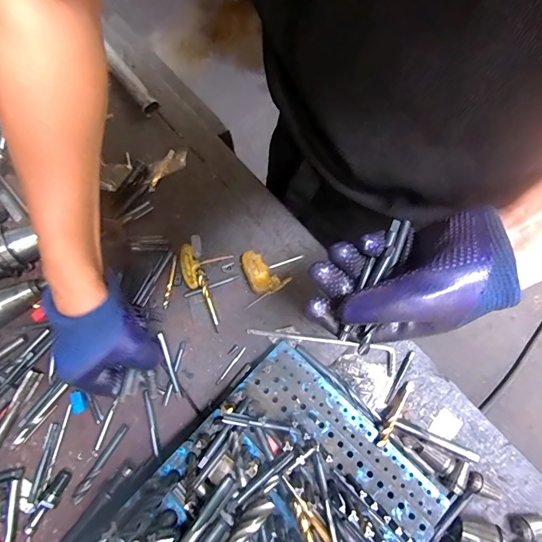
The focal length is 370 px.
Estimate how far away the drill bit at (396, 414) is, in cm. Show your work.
Edges: (409, 381), (378, 447)
Physical size ≈ 7.9 cm
Apparent size = sqrt((409 - 378)^2 + (447 - 381)^2) = 73 px
Depth = focal length * physical size / apparent size = 370 * 7.9 / 73 = 40.0 cm
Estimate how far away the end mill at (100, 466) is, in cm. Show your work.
Edges: (126, 424), (73, 502)
Physical size ≈ 10.0 cm
Apparent size = sqrt((126 - 73)^2 + (502 - 424)^2) = 94 px
Depth = focal length * physical size / apparent size = 370 * 10.0 / 94 = 39.4 cm
